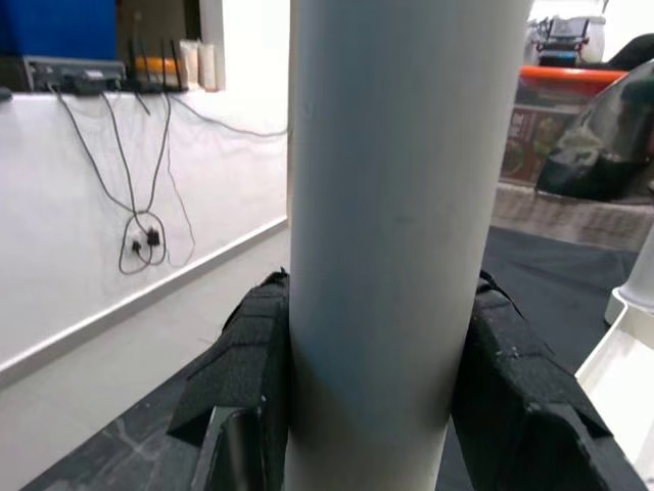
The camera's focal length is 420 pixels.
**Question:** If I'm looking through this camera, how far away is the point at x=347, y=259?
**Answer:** 6.4 cm

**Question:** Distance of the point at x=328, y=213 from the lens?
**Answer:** 6.3 cm

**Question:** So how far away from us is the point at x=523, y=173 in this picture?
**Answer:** 100.5 cm

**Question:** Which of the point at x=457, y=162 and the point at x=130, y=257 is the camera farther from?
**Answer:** The point at x=130, y=257

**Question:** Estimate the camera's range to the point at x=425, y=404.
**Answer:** 7.4 cm

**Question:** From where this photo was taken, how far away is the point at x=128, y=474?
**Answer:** 26.2 cm

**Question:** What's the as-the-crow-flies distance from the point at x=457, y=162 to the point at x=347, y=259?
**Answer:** 2.1 cm

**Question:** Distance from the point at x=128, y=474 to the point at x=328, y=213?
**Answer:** 28.2 cm

